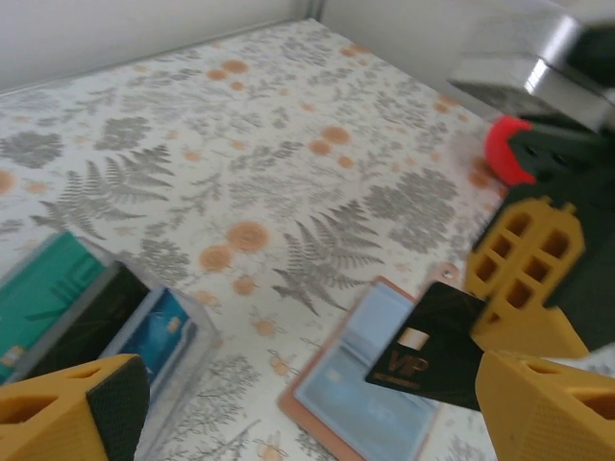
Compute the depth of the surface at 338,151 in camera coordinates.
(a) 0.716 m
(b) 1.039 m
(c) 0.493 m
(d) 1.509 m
c
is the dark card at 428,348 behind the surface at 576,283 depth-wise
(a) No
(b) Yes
b
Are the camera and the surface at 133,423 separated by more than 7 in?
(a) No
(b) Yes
a
